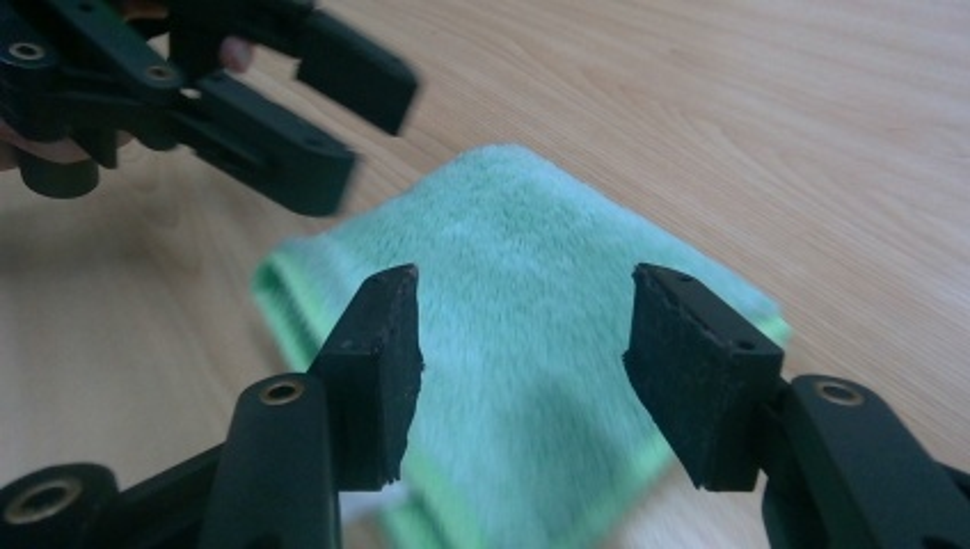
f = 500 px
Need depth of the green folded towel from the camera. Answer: 0.132 m.
